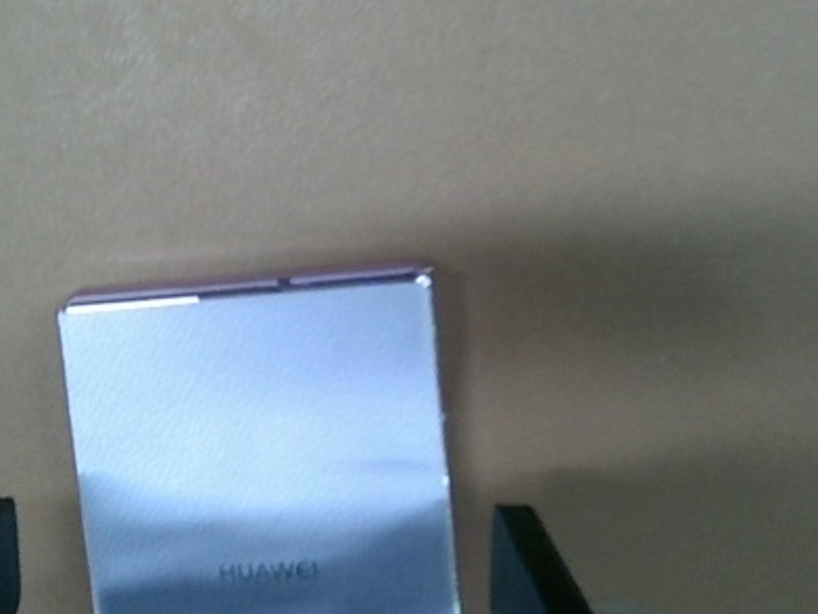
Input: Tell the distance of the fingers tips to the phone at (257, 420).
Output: 2.2 centimeters
